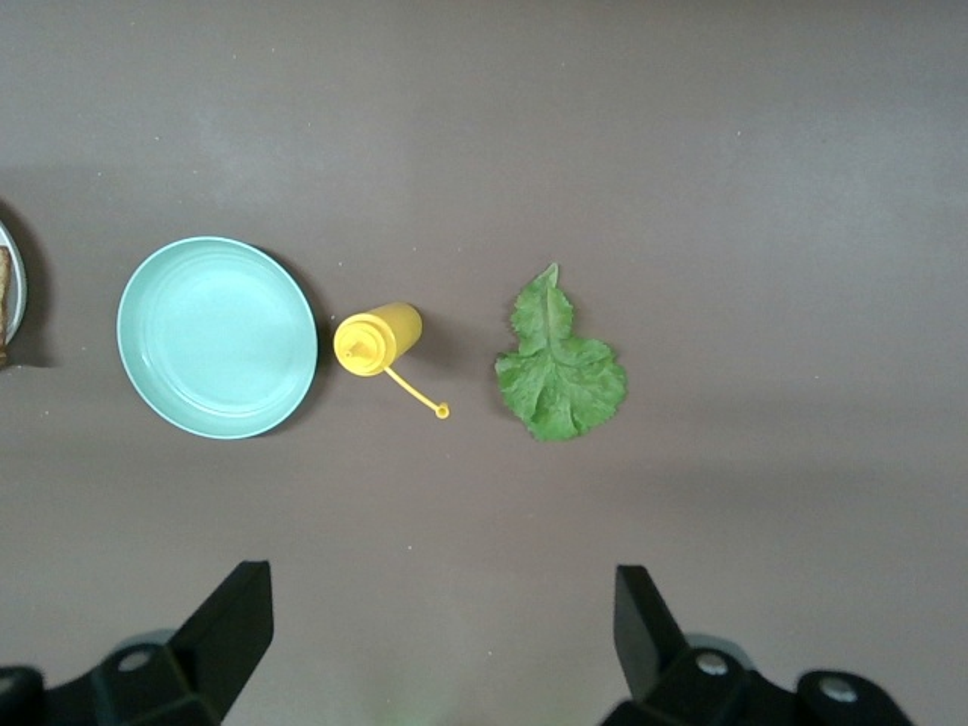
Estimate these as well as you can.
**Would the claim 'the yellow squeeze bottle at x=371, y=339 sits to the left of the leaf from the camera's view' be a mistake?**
no

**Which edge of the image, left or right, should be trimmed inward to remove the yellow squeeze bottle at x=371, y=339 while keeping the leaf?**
left

